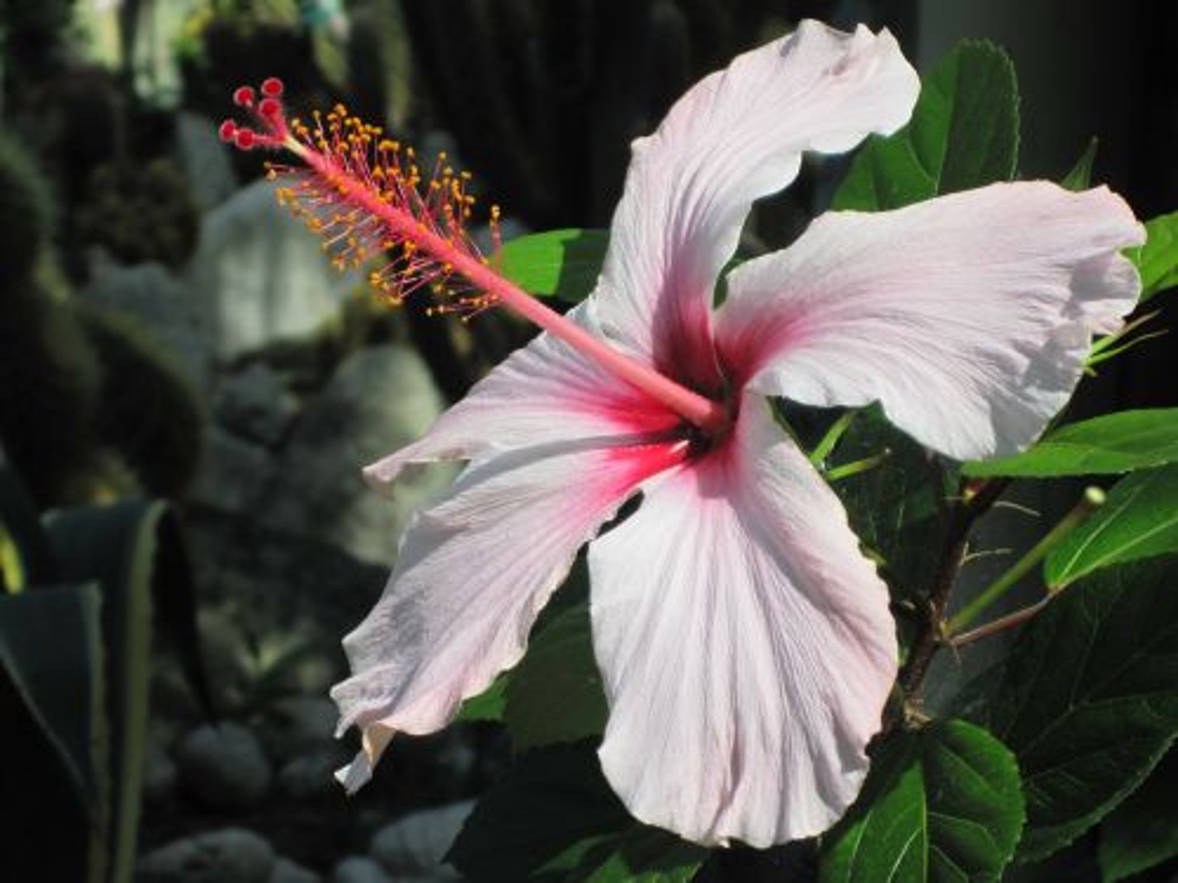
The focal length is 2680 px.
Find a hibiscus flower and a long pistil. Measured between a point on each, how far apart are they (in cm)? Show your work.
Hibiscus flower: pixel (710, 453), depth ≈ 39.7 cm
Long pistil: pixel (444, 246), depth ≈ 43.1 cm
Difference across the image ≈ 5.3 cm
Depth difference = 43.1 − 39.7 = 3.4 cm
Total distance = √(difference across the image² + depth difference²) = √(5.3² + 3.4²) = 6.3 cm
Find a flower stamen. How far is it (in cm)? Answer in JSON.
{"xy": [415, 229], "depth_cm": 43.2}
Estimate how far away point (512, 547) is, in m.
0.386
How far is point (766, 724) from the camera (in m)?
0.346
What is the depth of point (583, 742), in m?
0.415
